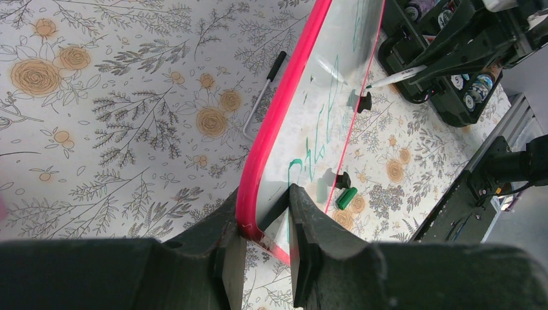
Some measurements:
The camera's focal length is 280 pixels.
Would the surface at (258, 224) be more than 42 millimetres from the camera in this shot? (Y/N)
Y
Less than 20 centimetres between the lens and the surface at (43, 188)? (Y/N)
N
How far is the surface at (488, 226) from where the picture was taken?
The depth is 57.5 centimetres.
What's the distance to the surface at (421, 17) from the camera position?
The camera is 50.8 centimetres from the surface at (421, 17).
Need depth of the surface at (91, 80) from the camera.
30.0 centimetres or so.
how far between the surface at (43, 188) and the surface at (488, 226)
That's roughly 74.7 centimetres.
